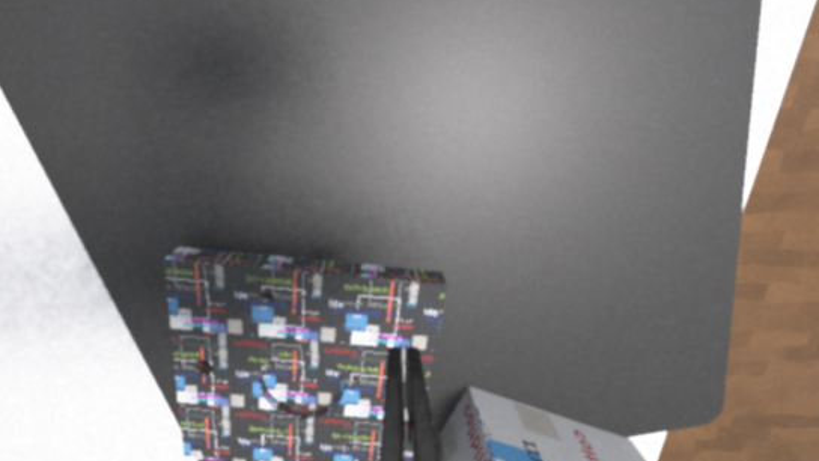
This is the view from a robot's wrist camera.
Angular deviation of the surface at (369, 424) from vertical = 90°
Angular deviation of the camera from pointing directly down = 19°
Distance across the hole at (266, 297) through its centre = 0.8 cm
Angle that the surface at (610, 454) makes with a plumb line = 0°
